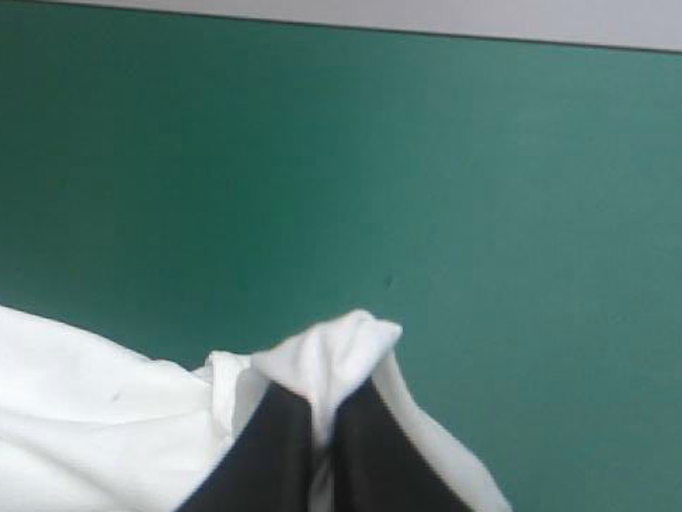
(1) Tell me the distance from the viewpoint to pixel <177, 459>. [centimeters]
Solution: 26.1 centimeters, roughly.
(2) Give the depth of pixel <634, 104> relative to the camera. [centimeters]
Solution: That's 31.3 centimeters.
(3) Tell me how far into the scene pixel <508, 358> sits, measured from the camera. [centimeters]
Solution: Roughly 27.8 centimeters.
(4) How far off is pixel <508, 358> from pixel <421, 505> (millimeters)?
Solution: That's roughly 207 millimeters.
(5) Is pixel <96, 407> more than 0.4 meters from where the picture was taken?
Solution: nope
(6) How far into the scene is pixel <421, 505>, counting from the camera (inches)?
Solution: Approximately 3.1 inches.
